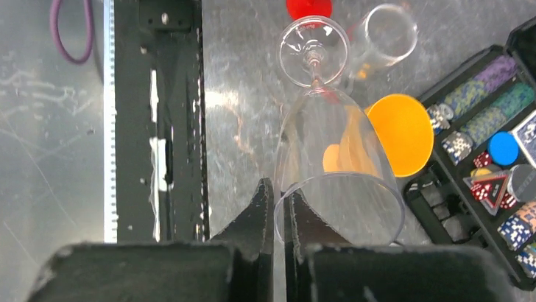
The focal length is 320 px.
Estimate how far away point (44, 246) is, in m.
0.40
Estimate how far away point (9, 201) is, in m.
0.40
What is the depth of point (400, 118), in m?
0.35
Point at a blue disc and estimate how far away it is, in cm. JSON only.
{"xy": [503, 147], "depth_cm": 47.5}
